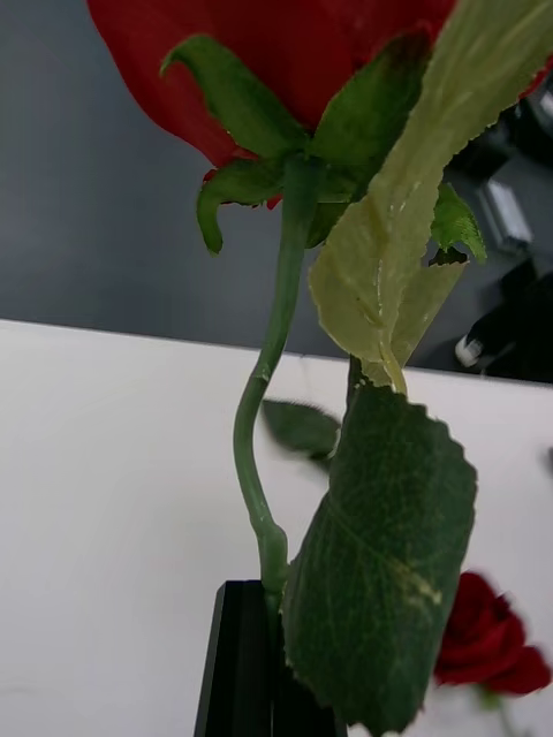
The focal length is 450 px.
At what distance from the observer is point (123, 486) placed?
0.310 metres

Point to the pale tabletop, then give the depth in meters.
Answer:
(104, 461), 0.311 meters

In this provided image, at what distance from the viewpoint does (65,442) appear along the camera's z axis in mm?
305

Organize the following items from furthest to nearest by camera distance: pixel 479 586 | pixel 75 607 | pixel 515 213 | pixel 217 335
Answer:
pixel 515 213
pixel 217 335
pixel 479 586
pixel 75 607

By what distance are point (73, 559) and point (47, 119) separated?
61.70 inches

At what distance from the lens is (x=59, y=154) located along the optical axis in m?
1.373

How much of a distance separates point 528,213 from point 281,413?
284.7 centimetres

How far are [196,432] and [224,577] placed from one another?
10.6 centimetres

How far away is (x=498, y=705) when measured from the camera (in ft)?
1.193

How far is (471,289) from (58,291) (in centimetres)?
167.5

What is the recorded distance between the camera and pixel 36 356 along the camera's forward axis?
321 millimetres

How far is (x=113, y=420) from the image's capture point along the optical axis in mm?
325

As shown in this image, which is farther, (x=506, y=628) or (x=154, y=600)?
(x=506, y=628)

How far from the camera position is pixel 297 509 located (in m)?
0.360

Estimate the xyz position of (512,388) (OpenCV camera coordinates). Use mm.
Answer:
(297, 25, 562)

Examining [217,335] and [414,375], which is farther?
[217,335]

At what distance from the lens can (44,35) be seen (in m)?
1.560

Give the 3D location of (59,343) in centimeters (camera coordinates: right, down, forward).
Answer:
(-15.9, -1.9, 33.2)
